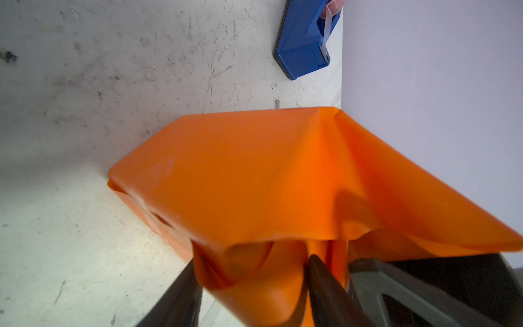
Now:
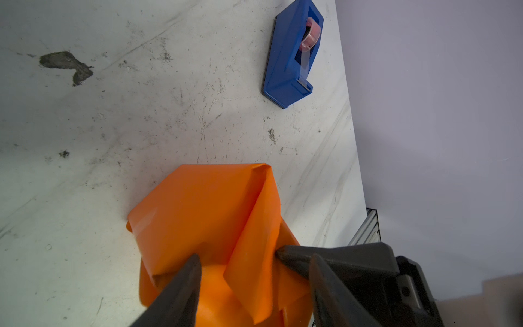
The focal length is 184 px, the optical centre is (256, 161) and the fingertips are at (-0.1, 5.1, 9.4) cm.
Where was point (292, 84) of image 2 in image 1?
[312, 49]
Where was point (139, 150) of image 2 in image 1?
[129, 84]
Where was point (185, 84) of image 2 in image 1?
[196, 13]
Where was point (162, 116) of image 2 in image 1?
[164, 45]
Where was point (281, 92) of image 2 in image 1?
[296, 58]
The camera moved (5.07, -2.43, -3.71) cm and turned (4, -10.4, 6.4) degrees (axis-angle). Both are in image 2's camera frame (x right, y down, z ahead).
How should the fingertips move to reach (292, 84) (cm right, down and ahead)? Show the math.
In image 1: (312, 49)
Lens distortion: small
With the camera's turn undone = (312, 49) rotated by (-4, 10.4, -6.4) degrees = (335, 52)
Disparity in x = 335 - 292 = 43 px
Pixels from centre = 335 - 256 = 79 px
Depth = (focal length * move right - pixels from centre * move ahead) / disparity = (184 * 5.07 - 79 * (-3.71)) / 43 = (932.88 - (-293.09)) / 43 = 1225.97 / 43 = 28.5 cm
Right of the camera: about 5.6 cm
Down from the camera: about -11.2 cm
From the fingertips = (right, down, depth) - fingertips = (5.6, -11.2, 28.5) - (-0.1, 5.1, 9.4) = (5.7, -16.3, 19.1) cm
Between the fingers? no
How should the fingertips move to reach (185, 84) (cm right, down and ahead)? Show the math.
In image 1: (196, 13)
Lens distortion: small
With the camera's turn undone = (196, 13) rotated by (-4, 10.4, -6.4) degrees = (219, 44)
Disparity in y = 44 - 84 = -40 px
Pixels from centre = 44 - 161 = -117 px
Depth = (focal length * move down - pixels from centre * move ahead) / disparity = (184 * (-2.43) - (-117) * (-3.71)) / (-40) = (-447.12 - 434.07) / (-40) = -881.19 / (-40) = 22.0 cm
Right of the camera: about -8.5 cm
Down from the camera: about -8.5 cm
From the fingertips = (right, down, depth) - fingertips = (-8.5, -8.5, 22.0) - (-0.1, 5.1, 9.4) = (-8.4, -13.6, 12.6) cm
Between the fingers? no
